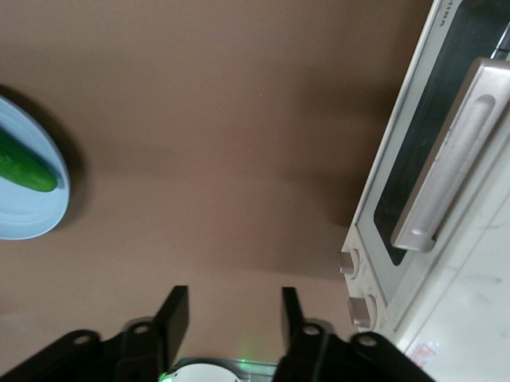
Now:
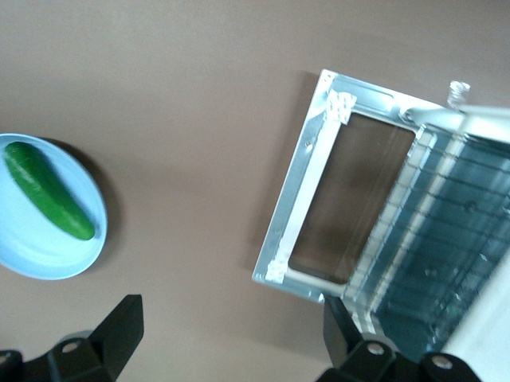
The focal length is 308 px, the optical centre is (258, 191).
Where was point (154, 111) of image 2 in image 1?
[83, 23]
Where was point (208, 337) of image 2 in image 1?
[205, 272]
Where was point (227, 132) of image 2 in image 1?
[176, 37]
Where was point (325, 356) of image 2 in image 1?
[326, 273]
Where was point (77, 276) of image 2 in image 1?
[55, 232]
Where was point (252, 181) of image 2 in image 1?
[217, 94]
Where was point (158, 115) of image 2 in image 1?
[90, 28]
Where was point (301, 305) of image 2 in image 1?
[295, 227]
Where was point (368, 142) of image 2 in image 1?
[347, 23]
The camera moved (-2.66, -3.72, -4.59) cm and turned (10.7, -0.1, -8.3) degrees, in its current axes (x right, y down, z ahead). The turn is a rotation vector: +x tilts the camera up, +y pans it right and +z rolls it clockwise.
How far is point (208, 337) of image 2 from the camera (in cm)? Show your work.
Match in image 1: (205, 272)
Lens distortion: small
With the camera's turn undone = (205, 272) rotated by (-10.7, 0.1, 8.3) degrees = (186, 328)
Shift in x = 186 - 208 = -22 px
Pixels from centre = 186 - 258 = -72 px
Depth = (focal length × move right - pixels from centre × move ahead) / shift = (308 × (-2.66) - (-72) × (-4.59)) / (-22) = (-819.28 - 330.48) / (-22) = -1149.76 / (-22) = 52.3 cm
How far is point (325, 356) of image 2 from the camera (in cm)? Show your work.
Match in image 1: (326, 273)
Lens distortion: small
With the camera's turn undone = (326, 273) rotated by (-10.7, 0.1, 8.3) degrees = (314, 349)
Shift in x = 314 - 325 = -11 px
Pixels from centre = 314 - 258 = 56 px
Depth = (focal length × move right - pixels from centre × move ahead) / shift = (308 × (-2.66) - 56 × (-4.59)) / (-11) = (-819.28 - (-257.04)) / (-11) = -562.24 / (-11) = 51.1 cm
